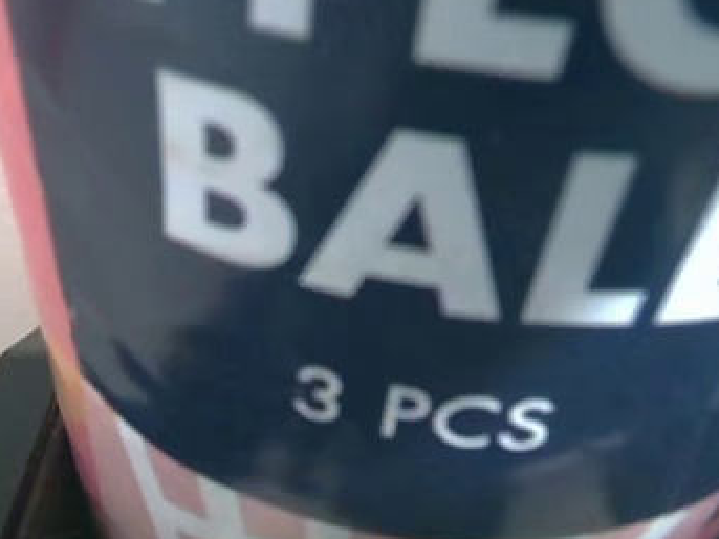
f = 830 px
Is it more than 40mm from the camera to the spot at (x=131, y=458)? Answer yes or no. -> Yes
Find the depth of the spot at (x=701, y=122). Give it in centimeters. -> 4.3cm
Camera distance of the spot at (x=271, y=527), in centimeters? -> 5.4cm
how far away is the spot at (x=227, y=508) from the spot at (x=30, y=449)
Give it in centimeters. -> 1.8cm
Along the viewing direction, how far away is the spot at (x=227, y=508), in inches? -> 2.1in
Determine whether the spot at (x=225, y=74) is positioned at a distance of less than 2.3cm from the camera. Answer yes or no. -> No
